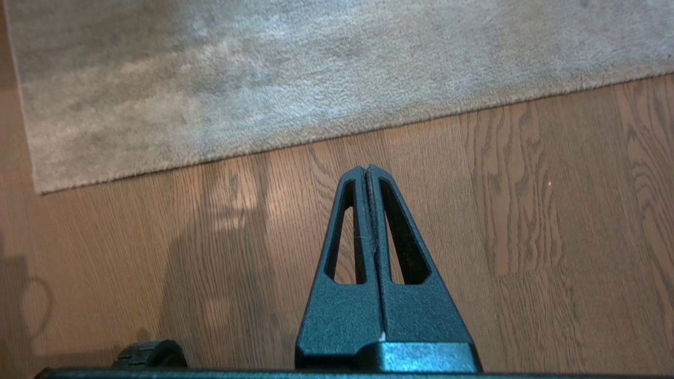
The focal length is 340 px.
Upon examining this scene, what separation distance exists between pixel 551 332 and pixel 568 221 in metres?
0.181

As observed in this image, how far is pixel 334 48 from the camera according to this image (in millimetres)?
560

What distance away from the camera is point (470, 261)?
21.54 inches

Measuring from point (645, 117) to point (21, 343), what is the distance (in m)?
1.110

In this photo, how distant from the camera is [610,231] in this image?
1.787ft

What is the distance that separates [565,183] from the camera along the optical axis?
1.796 ft

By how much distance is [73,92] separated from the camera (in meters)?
0.579

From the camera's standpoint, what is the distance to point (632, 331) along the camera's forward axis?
1.766 ft

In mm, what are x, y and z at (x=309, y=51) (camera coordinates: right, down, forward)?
(-49, -236, 562)

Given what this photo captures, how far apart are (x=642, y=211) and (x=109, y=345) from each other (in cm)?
91.1

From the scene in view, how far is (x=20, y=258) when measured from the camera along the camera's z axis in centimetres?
59.0

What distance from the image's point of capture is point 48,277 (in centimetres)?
58.8

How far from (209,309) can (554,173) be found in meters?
0.612

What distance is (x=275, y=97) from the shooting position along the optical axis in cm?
56.3

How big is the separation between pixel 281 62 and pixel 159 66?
20.9 centimetres

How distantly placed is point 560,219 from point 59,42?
89.3cm

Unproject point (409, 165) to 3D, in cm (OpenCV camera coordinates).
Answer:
(11.5, -4.6, 55.6)

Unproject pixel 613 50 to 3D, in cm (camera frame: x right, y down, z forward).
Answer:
(44.0, -22.9, 54.1)
